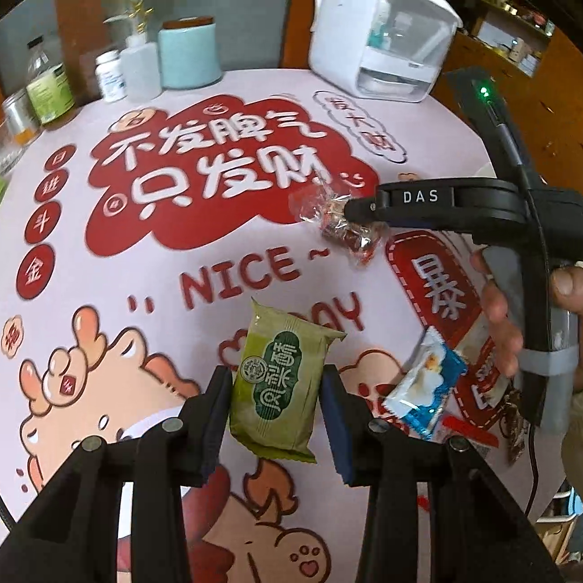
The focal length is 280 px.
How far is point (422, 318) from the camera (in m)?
0.212
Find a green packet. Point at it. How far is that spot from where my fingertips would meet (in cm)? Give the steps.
Where the fingertips would meet: at (270, 376), depth ≈ 13.1 cm
Green packet: at (276, 383), depth ≈ 11.0 cm
Ahead = object depth - fingertip depth = 11.0 - 13.1 = -2.1 cm
Right of the fingertips ≈ 0.3 cm
Down from the fingertips ≈ -0.2 cm
Distance = √(ahead² + right² + down²) = √((-2.1)² + 0.3² + (-0.2)²) = 2.1 cm
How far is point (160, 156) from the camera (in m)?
0.265
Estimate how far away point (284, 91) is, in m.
0.362
